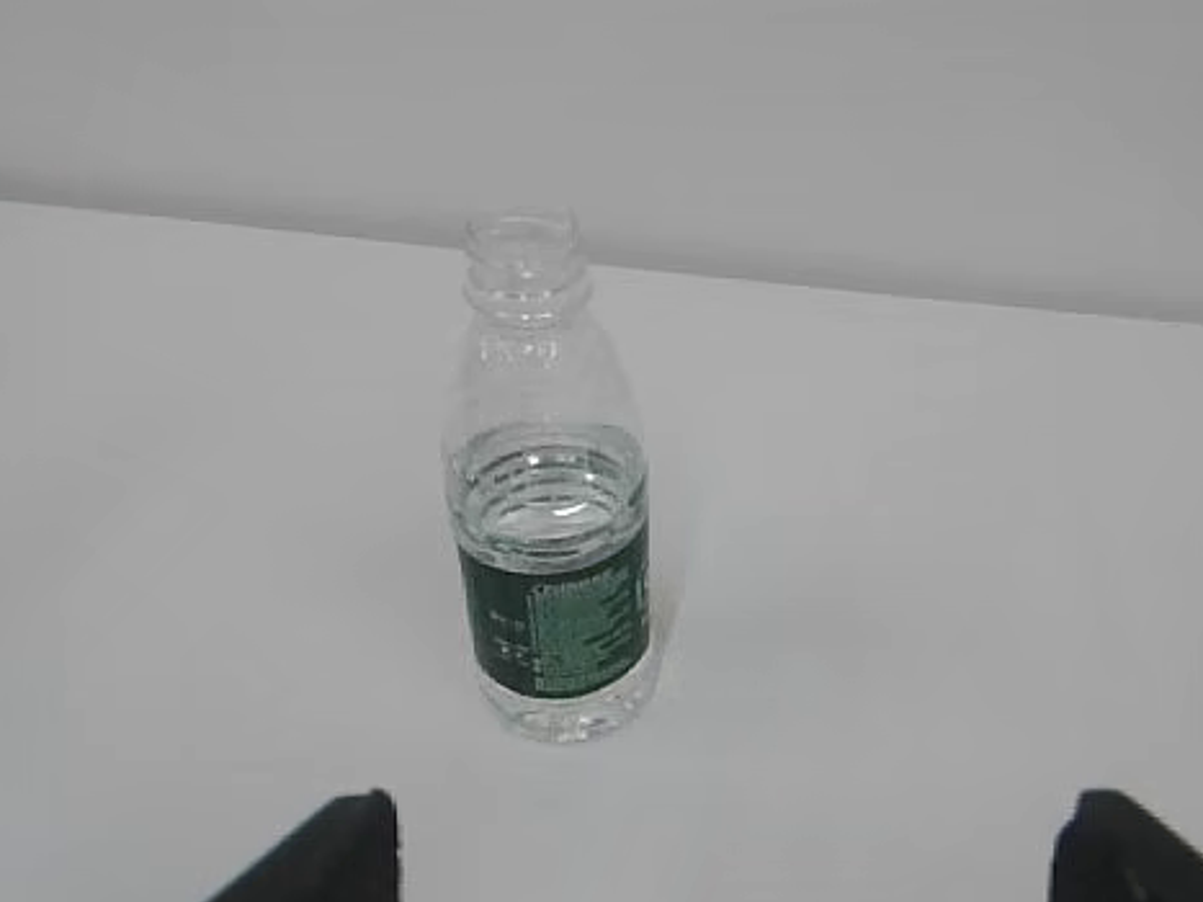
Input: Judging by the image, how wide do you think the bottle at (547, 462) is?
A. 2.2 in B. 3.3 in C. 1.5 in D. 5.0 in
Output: A. 2.2 in
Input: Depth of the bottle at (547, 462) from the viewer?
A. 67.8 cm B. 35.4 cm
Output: B. 35.4 cm
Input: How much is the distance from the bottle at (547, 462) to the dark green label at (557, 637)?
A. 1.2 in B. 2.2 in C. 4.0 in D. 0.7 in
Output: B. 2.2 in
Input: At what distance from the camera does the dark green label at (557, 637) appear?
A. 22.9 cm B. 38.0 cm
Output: B. 38.0 cm
